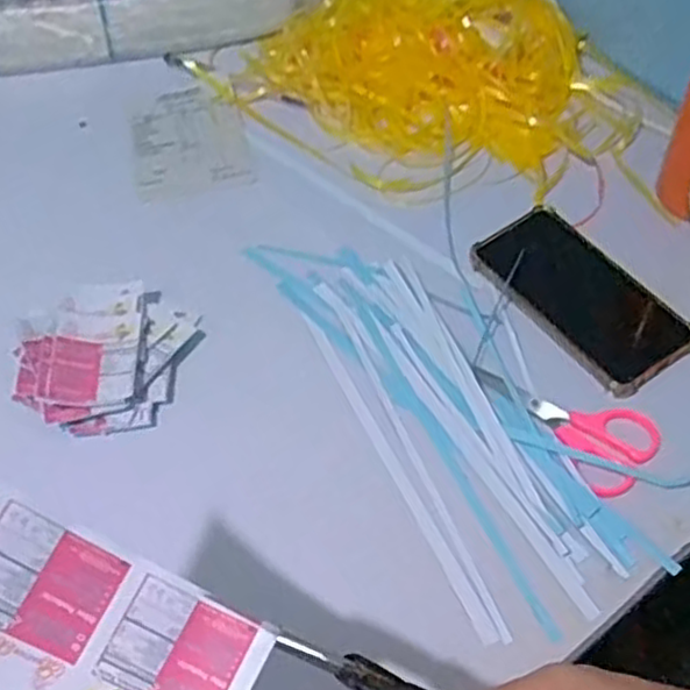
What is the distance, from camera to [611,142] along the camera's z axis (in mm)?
696

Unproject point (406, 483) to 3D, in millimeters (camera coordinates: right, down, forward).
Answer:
(41, 95, 522)

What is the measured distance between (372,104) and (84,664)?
555mm

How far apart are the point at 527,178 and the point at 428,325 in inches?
6.87

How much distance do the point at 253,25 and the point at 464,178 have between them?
0.843 feet

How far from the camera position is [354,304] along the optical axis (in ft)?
2.026

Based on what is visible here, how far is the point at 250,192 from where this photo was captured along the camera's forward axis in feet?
2.342

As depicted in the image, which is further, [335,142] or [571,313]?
[335,142]

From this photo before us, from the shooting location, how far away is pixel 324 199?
69.4 centimetres

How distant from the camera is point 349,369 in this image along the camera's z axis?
582mm

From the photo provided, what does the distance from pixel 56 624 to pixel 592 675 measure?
0.246 metres

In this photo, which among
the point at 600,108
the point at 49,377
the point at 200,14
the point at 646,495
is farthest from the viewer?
the point at 200,14

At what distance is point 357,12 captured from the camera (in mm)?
787

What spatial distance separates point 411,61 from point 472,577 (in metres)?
0.470

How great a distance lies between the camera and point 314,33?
2.544 ft

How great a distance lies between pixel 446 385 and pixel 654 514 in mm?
164

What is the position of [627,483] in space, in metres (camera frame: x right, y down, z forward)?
(0.184, 0.091, 0.504)

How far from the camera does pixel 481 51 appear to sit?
2.384 feet

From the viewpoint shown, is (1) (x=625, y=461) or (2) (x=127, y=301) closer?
(1) (x=625, y=461)

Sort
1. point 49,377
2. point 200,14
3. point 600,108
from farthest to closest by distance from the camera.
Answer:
point 200,14 > point 600,108 > point 49,377

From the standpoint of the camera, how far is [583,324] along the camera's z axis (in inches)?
23.13

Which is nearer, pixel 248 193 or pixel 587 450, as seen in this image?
pixel 587 450

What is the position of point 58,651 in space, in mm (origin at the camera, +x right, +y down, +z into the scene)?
(-122, 130, 320)
